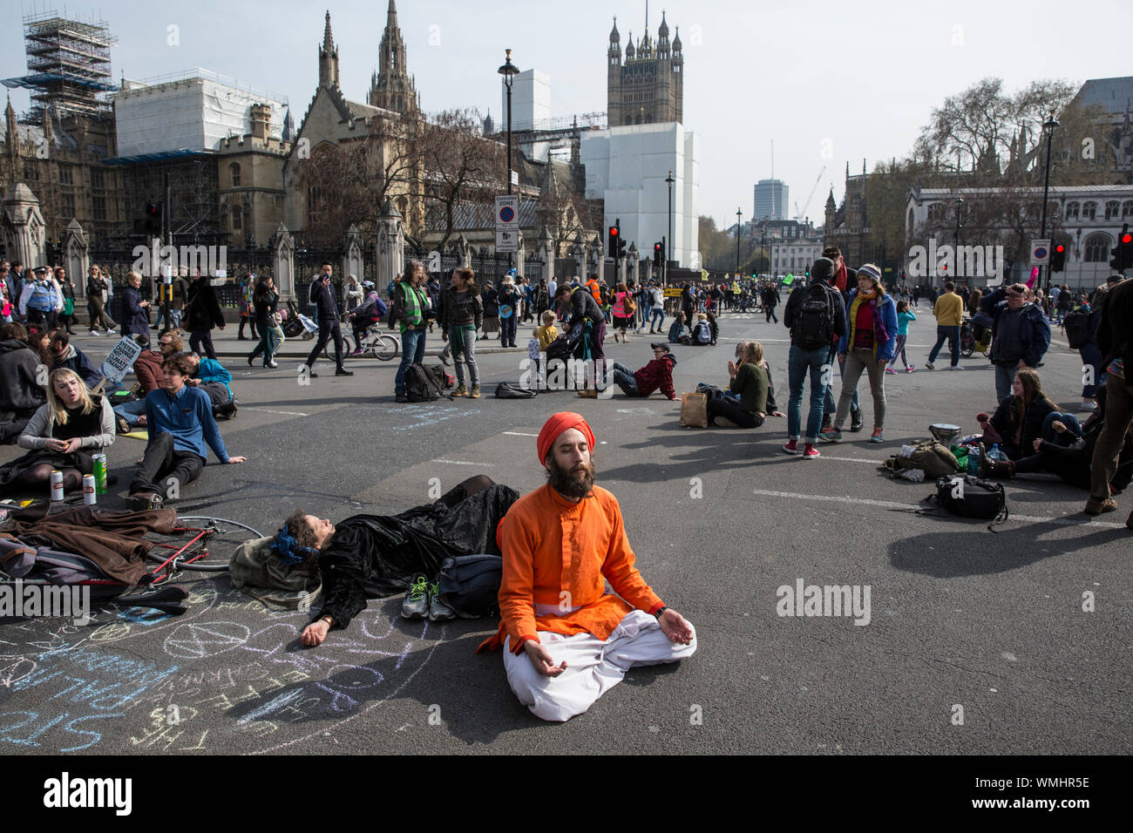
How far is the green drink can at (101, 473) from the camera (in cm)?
673.0
